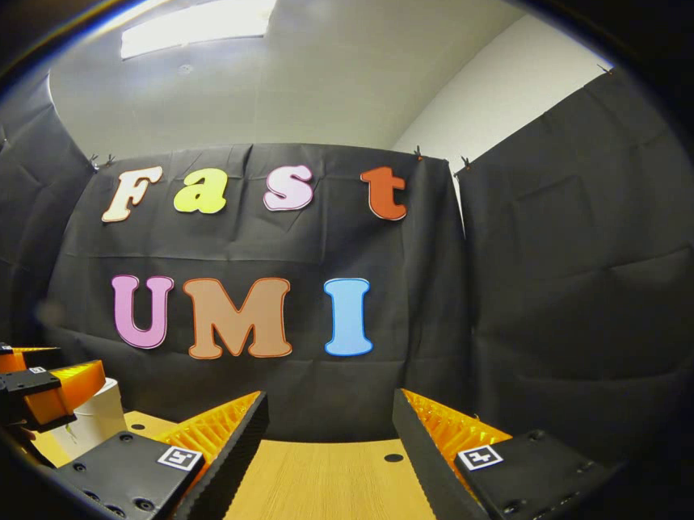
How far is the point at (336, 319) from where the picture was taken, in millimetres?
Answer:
The point at (336, 319) sits about 856 mm away.
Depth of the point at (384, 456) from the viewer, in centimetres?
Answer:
Estimated at 57.1 cm.
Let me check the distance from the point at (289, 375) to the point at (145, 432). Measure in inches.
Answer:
Roughly 24.0 in.
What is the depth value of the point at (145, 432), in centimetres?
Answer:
51.0 cm, roughly.
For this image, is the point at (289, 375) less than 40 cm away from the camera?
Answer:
nope
